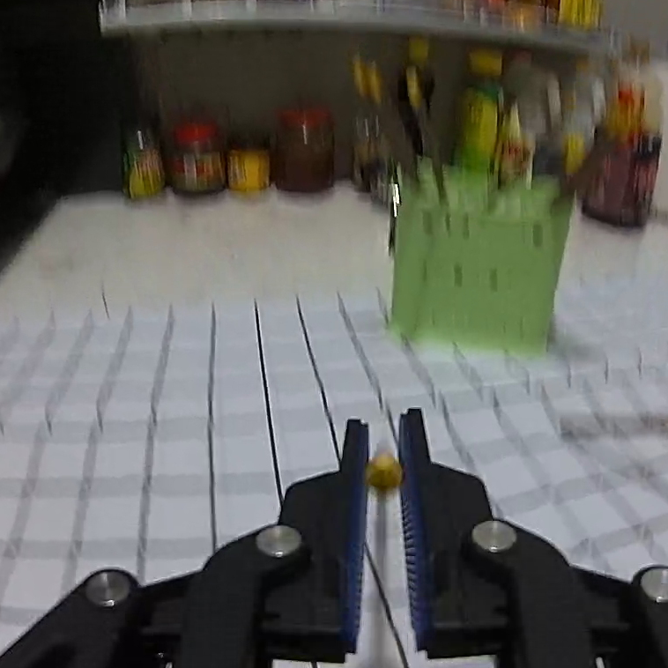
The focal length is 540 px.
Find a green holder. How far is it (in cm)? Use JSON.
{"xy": [478, 261], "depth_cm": 42.3}
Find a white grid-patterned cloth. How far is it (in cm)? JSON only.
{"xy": [43, 456], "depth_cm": 29.5}
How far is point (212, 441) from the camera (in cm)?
32.9
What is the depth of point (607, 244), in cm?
73.2
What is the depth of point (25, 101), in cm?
69.4
